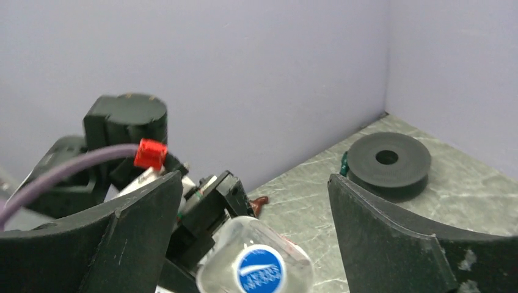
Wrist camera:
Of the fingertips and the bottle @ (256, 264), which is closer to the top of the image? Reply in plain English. The fingertips are closer to the top edge than the bottle @ (256, 264).
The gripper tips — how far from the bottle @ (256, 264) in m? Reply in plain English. Around 0.052 metres to the bottle @ (256, 264).
